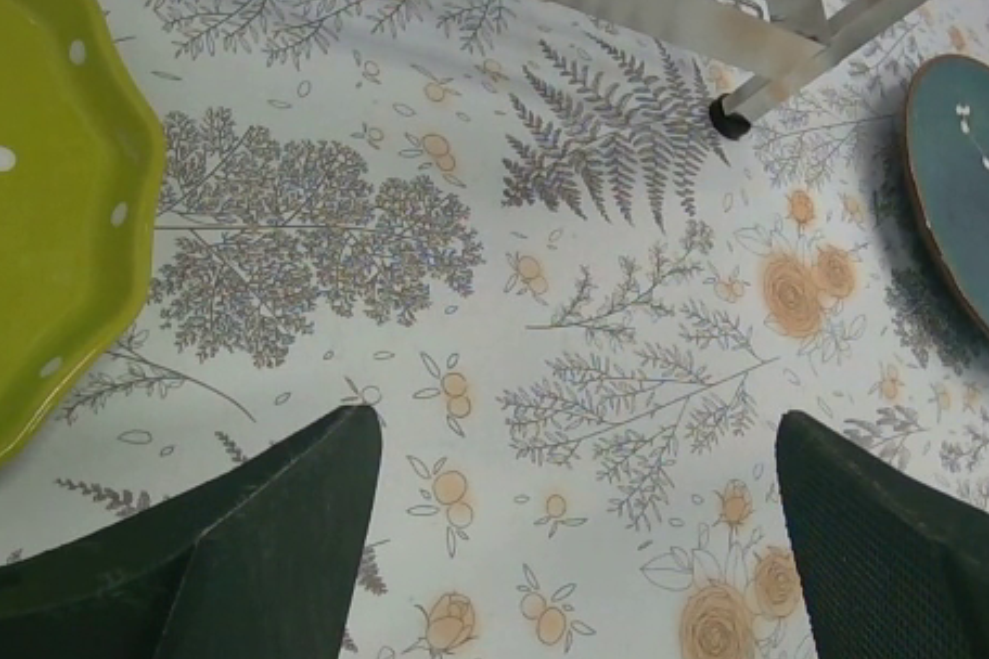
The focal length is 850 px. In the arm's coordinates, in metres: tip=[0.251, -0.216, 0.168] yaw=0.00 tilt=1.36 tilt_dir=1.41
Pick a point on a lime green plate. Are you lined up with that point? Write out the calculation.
Lime green plate: pixel (29, 133)
Going straight down, the gripper lands at: (299, 548)
Gap right in the picture ≈ -0.098 m
Gap up in the picture ≈ 0.104 m
Picture right, in the arm's axes = (cos(yaw), sin(yaw)) = (cos(0.00), sin(0.00)) = (1.000, 0.000)
Picture up, in the arm's axes = (-sin(yaw), cos(yaw)) = (0.000, 1.000)
Move = gap right × picture right + gap up × picture up = -0.098 × (1.000, 0.000) + 0.104 × (0.000, 1.000) = (-0.098, 0.104) m
New position = tip + move = (0.251, -0.216) + (-0.098, 0.104) = (0.153, -0.112) m
Length of the move = √((-0.098)² + 0.104²) = 0.143 m
Lined up (within 0.02 m)? 0.143 ≥ 0.02, so no
